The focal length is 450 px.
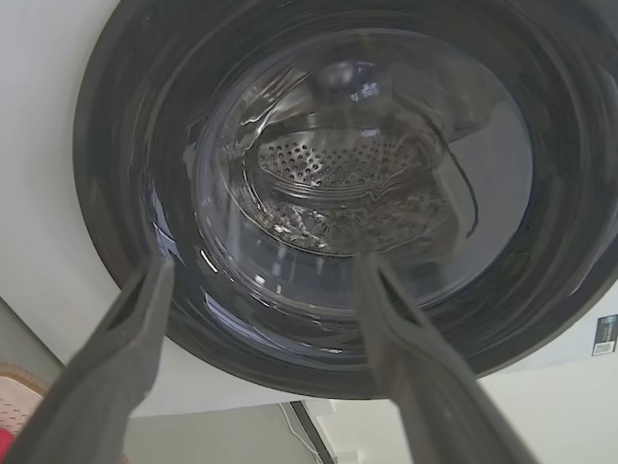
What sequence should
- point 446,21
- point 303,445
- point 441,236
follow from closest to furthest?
1. point 446,21
2. point 441,236
3. point 303,445

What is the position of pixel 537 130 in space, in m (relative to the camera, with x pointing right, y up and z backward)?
(0.176, 0.079, -0.356)

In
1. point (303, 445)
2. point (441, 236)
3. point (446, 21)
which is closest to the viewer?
point (446, 21)

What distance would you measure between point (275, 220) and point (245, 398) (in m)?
0.265

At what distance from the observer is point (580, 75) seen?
31.6 centimetres

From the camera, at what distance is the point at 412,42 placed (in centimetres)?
32.8

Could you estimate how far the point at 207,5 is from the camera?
279mm

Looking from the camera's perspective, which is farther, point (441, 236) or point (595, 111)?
point (441, 236)

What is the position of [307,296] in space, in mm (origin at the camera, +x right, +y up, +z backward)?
(-4, -67, -473)

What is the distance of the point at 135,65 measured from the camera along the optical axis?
300 mm

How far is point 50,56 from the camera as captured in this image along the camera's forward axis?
0.314m

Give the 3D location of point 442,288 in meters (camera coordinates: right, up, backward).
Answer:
(0.132, -0.057, -0.468)

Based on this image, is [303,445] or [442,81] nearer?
[442,81]

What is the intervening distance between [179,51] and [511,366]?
1.476ft

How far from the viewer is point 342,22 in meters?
0.311

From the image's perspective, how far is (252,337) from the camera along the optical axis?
457mm

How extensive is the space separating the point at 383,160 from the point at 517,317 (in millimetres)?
198

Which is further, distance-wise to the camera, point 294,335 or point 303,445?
point 303,445

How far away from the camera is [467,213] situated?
432 mm

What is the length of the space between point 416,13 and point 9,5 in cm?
29.5

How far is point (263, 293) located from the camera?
0.455 meters

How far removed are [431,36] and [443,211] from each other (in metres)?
0.176

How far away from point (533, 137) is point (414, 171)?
0.332ft
